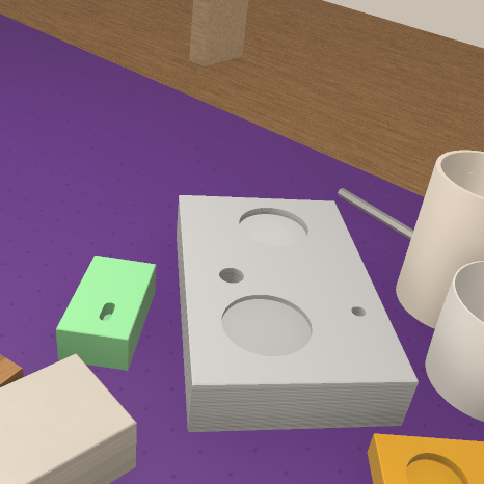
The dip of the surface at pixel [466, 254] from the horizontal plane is 90°.
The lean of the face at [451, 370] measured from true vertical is 2°.
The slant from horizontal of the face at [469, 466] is 0°.
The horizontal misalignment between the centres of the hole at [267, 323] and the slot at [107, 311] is 3 inches.
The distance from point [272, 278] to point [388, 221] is 7 inches.
